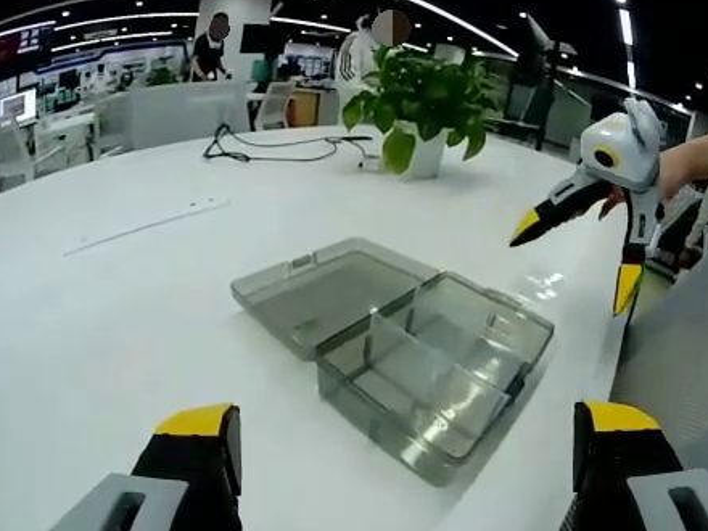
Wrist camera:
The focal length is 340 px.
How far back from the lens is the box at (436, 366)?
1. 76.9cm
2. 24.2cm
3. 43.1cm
2
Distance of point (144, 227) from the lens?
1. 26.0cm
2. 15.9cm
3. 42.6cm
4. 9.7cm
3
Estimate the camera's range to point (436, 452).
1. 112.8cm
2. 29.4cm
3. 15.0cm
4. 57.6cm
3
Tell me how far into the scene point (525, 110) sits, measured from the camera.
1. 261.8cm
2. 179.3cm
2
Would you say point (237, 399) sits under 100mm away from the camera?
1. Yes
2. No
2
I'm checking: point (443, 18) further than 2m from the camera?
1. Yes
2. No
1
